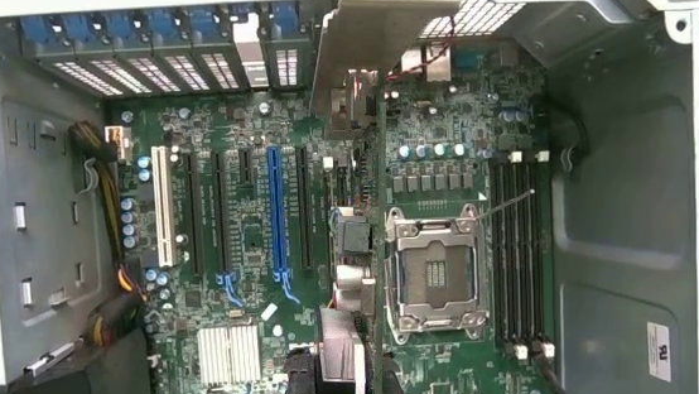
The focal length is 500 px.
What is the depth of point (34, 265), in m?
0.258
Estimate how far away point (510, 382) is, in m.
0.379
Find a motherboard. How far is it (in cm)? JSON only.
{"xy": [239, 187], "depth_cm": 36.7}
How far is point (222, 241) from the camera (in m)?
0.366
